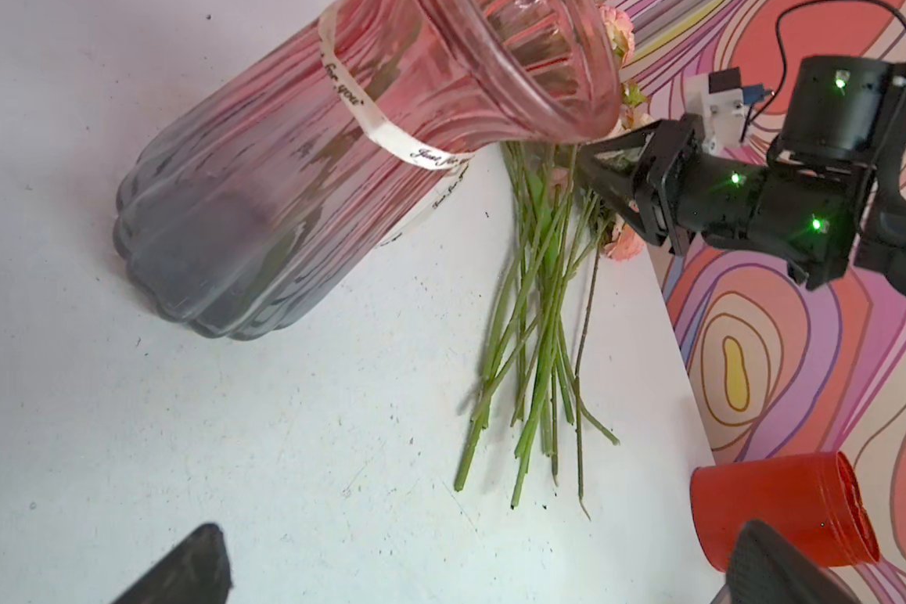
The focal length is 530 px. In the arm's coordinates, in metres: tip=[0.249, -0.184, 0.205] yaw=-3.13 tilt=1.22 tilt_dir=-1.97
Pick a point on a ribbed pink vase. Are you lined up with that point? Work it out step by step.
Ribbed pink vase: pixel (292, 185)
Going straight down, the gripper lands at: (103, 595)
Offset right in the picture ≈ -0.016 m, after correcting for the viewing angle (in raw pixels, the point is right of the landing spot)
Offset up in the picture ≈ 0.114 m
Picture right, in the arm's axes = (cos(yaw), sin(yaw)) = (cos(-3.13), sin(-3.13)) = (-1.000, -0.012)
Picture up, in the arm's axes = (-sin(yaw), cos(yaw)) = (0.012, -1.000)
Move = offset right · picture right + offset up · picture up = -0.016 · (-1.000, -0.012) + 0.114 · (0.012, -1.000) = (0.017, -0.114) m
Goal = tip + move = (0.249, -0.184) + (0.017, -0.114) = (0.266, -0.298) m
Distance to move = √(0.017² + (-0.114)²) = 0.115 m
Lined up (within 0.02 m)? 0.115 ≥ 0.02, so no
